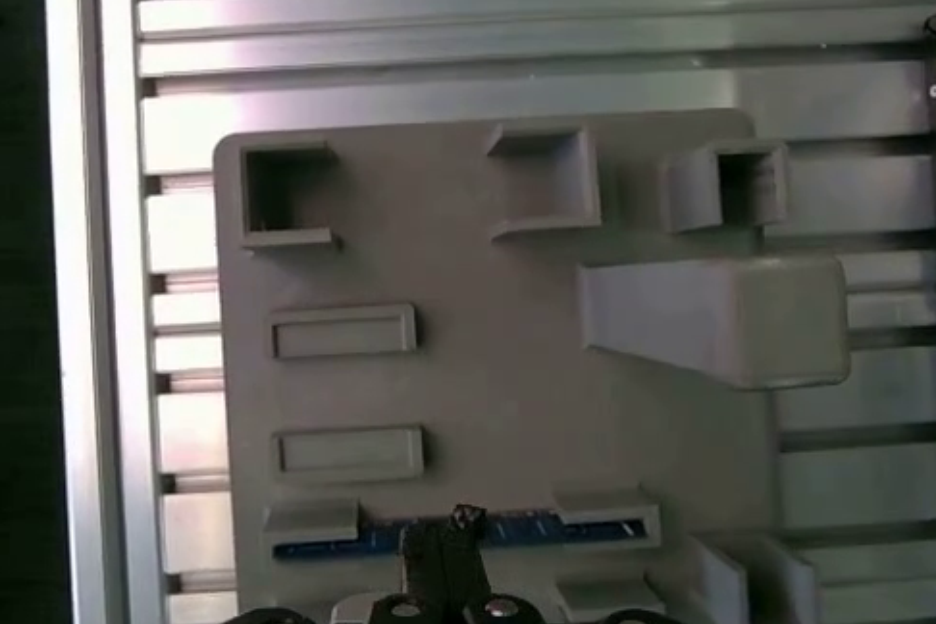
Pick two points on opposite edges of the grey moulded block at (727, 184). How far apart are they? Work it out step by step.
Actual size: about 4.6 cm
Edges: (661, 189), (785, 180)
Size in the image = sqrt((785 - 661)^2 + (189 - 180)^2) = 124 px
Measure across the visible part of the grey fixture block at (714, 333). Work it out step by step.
Actual size: about 2.6 cm
Edges: (711, 258), (716, 378)
Size in the image = sqrt((716 - 711)^2 + (378 - 258)^2) = 120 px
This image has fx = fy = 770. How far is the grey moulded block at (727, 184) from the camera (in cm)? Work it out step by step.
Depth = focal length * actual size / size in the image = 770 * 4.6 / 124 = 28.6 cm
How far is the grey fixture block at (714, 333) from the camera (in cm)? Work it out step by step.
Depth = focal length * actual size / size in the image = 770 * 2.6 / 120 = 16.7 cm
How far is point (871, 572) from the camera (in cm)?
30.8
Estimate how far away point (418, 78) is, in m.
0.310
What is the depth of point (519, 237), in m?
0.300
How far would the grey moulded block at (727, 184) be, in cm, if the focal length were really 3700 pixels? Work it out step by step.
Depth = focal length * actual size / size in the image = 3700 * 4.6 / 124 = 137.3 cm
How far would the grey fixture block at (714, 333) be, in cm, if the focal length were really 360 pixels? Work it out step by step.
Depth = focal length * actual size / size in the image = 360 * 2.6 / 120 = 7.8 cm
